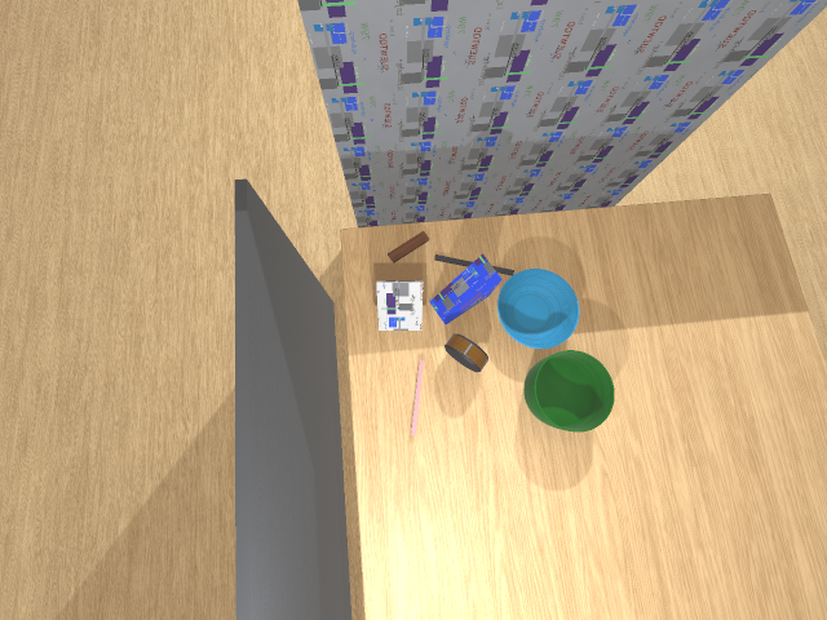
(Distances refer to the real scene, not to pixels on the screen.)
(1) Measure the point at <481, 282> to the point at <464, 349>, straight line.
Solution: ~132 mm
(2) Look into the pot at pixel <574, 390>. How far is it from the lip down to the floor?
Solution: ~80 mm
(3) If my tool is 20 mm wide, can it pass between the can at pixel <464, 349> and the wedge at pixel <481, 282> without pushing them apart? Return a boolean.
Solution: true
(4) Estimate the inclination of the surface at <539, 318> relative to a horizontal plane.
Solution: ~1 deg
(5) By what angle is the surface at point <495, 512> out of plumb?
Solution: ~90 deg
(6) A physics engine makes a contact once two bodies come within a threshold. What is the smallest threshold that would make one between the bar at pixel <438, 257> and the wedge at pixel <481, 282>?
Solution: ~13 mm
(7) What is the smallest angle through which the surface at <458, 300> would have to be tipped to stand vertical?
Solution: ~43 deg
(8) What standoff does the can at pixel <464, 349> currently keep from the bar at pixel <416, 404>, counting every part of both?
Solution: ~48 mm
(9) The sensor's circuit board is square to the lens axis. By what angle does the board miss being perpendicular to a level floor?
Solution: ~77 deg
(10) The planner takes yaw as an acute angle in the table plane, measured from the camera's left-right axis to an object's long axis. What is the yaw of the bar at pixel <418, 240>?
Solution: ~35 deg
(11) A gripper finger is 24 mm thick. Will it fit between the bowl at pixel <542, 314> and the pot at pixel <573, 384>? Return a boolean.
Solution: false
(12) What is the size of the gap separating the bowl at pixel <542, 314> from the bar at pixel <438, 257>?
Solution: ~27 mm
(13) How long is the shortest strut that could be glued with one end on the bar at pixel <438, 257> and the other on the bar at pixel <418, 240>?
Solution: ~35 mm
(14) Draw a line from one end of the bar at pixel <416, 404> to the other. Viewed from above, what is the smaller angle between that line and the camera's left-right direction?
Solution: ~83 deg
